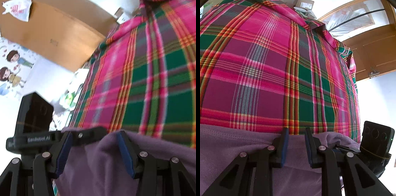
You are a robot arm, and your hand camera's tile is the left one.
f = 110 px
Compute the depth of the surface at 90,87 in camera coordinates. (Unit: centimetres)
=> The depth of the surface at 90,87 is 34.2 cm.
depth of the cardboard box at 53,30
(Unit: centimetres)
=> The cardboard box at 53,30 has a depth from the camera of 86.7 cm.
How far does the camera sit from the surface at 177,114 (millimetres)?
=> The camera sees the surface at 177,114 at a depth of 91 mm.
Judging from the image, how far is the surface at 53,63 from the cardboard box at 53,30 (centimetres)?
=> A string stretched from the surface at 53,63 to the cardboard box at 53,30 would measure 59.8 cm.
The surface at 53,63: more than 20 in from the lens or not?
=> Yes
